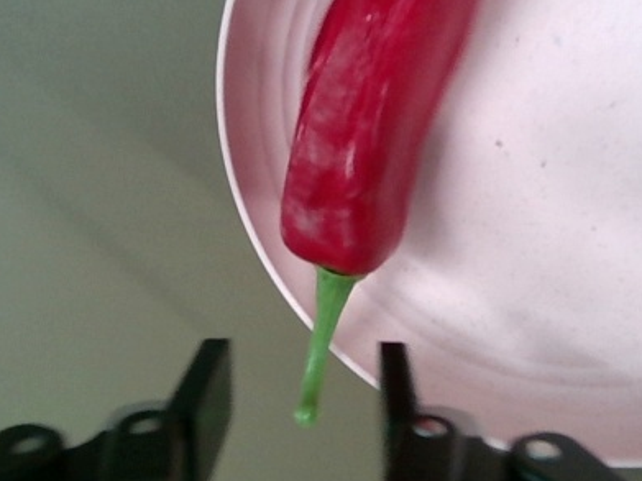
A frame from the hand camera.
Report the horizontal and vertical correction that brings the gripper in line with the red chili pepper at (389,41). Give it in inches. A rough figure will do. Count right and down as positive.
=> [1, -4]
What's the distance to the red chili pepper at (389,41) from the camera position in inches? A rough figure will do.
=> 6
